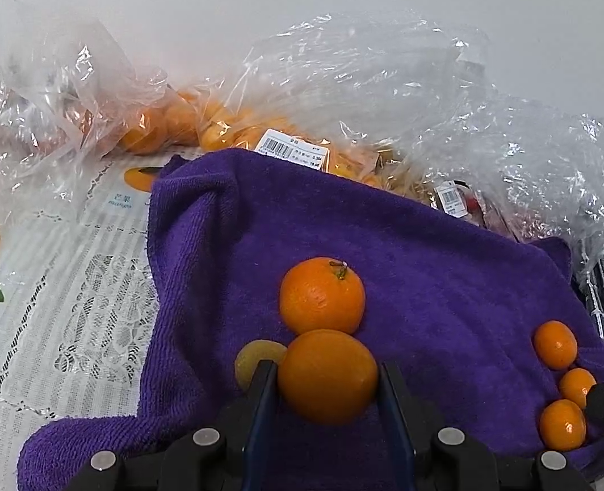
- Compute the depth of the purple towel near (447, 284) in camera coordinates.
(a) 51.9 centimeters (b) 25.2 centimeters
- b
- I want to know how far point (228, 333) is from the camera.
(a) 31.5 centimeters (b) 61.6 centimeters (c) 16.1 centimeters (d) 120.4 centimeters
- c
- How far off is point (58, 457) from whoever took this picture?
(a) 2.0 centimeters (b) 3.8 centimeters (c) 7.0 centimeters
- c
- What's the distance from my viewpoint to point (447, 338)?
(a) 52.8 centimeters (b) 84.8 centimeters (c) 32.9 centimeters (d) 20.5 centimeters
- d
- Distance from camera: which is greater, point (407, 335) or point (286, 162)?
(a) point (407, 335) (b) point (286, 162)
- b
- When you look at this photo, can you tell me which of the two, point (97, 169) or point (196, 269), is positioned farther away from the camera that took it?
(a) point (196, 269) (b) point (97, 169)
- b
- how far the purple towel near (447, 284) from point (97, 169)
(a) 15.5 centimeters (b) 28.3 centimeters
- b
